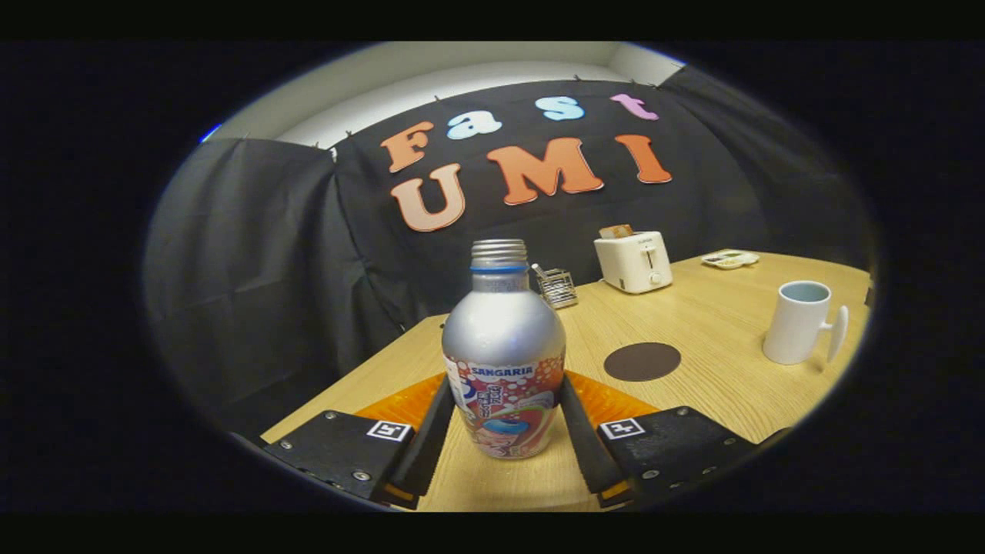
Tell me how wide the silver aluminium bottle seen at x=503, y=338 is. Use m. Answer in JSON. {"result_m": 0.055}
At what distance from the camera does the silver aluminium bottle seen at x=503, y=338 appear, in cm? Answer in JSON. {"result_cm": 9.7}
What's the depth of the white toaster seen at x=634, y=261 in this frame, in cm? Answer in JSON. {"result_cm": 50.2}
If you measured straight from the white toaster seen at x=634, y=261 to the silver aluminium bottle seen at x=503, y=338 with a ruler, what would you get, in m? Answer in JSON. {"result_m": 0.513}
